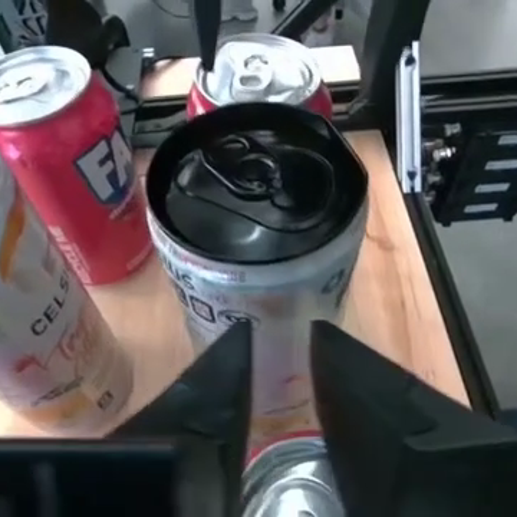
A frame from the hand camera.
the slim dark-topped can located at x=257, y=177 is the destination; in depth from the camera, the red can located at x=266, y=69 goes closer
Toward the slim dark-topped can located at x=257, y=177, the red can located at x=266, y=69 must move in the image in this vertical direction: down.
